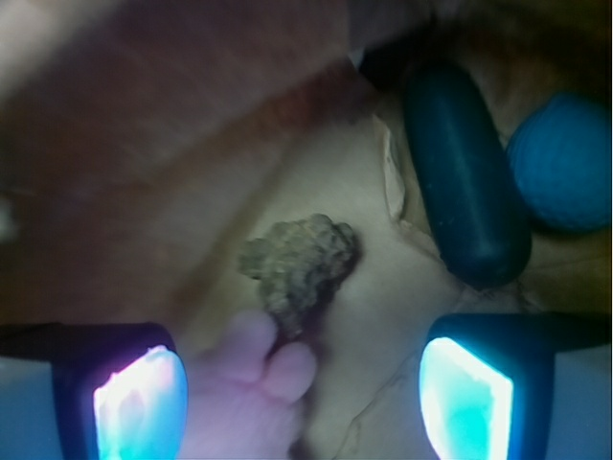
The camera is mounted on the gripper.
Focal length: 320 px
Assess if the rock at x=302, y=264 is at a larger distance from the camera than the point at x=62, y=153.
yes
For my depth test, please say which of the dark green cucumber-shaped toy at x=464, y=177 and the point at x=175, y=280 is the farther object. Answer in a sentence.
The farther one is the point at x=175, y=280.
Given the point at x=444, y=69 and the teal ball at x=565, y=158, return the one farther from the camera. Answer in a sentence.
The point at x=444, y=69 is the more distant one.
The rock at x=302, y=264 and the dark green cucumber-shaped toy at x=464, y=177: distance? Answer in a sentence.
They're about 52 mm apart.
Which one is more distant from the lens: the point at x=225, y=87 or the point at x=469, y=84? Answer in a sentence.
The point at x=469, y=84 is deeper.
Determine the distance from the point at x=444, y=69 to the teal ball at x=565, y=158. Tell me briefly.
Looks like 45 mm.
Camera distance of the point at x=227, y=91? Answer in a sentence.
The camera is 75 mm from the point at x=227, y=91.
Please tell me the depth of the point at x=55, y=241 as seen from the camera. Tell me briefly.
Depth: 82 mm.
